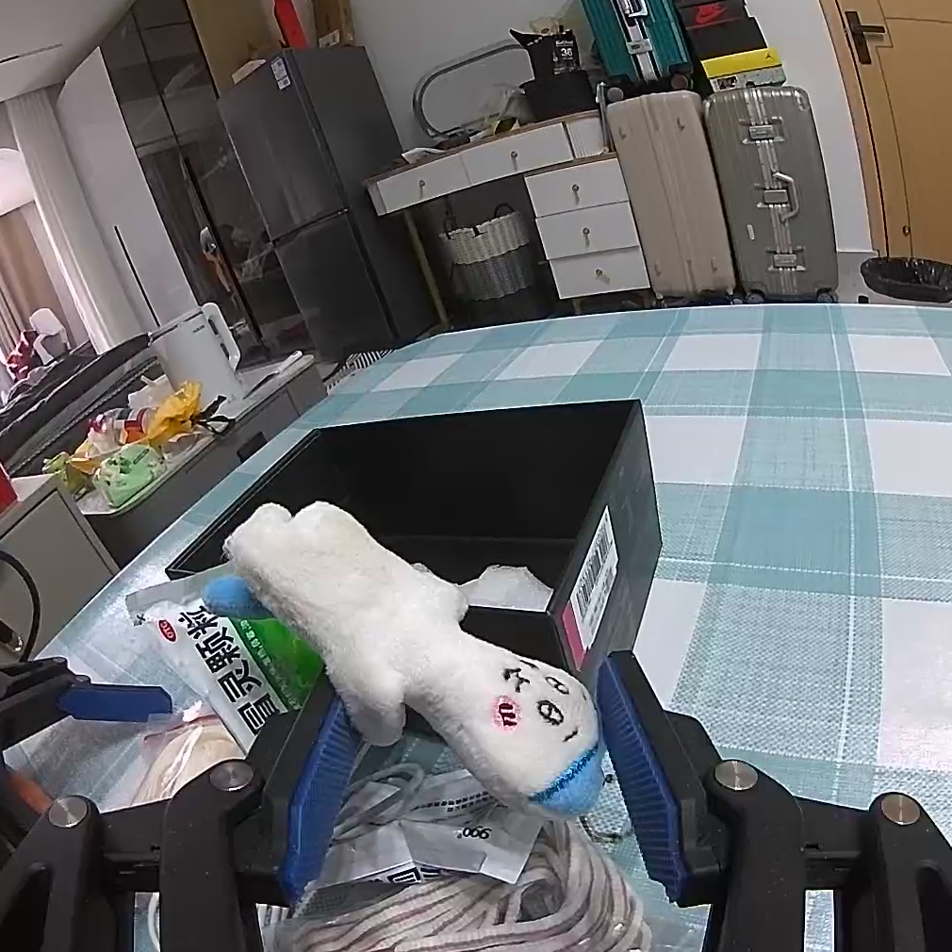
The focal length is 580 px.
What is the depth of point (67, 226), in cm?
253.0
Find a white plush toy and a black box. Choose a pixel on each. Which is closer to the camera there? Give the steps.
White plush toy: at (384, 621), depth ≈ 10.3 cm
Black box: at (550, 489), depth ≈ 26.0 cm
Depths: 10.3 < 26.0
Answer: white plush toy
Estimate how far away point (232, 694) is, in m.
0.139
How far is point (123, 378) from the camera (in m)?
1.680
